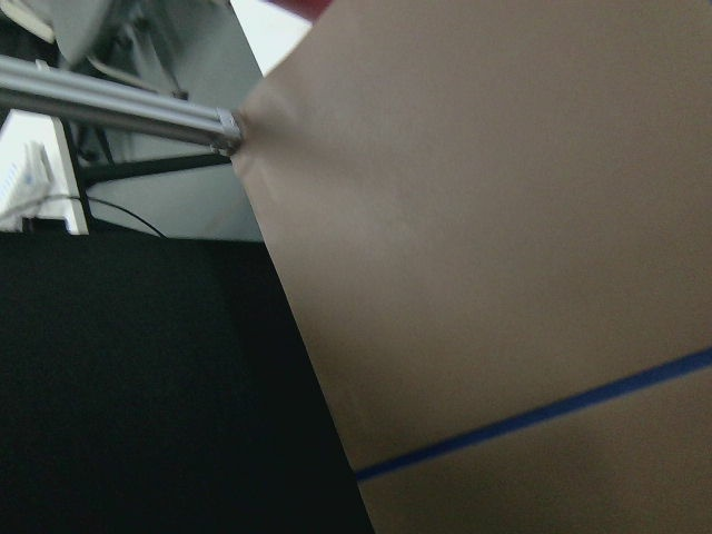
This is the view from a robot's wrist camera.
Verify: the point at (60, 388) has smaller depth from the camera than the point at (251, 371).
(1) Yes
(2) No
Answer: 1
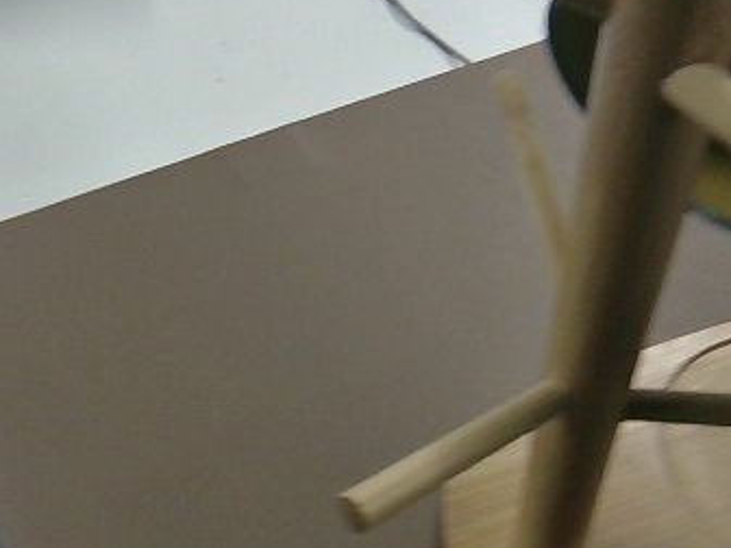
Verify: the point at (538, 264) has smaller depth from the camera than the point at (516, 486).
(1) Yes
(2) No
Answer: 2
